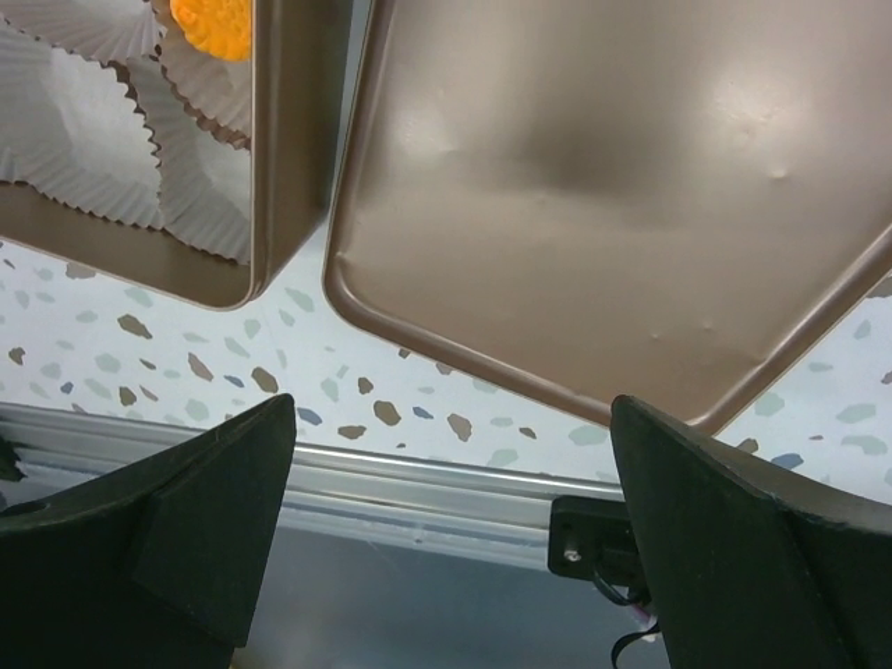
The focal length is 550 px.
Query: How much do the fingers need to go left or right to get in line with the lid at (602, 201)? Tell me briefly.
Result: About 5.4 cm to the right.
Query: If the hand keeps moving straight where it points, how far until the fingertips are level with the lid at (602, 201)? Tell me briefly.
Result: 8.5 cm in the pointing direction.
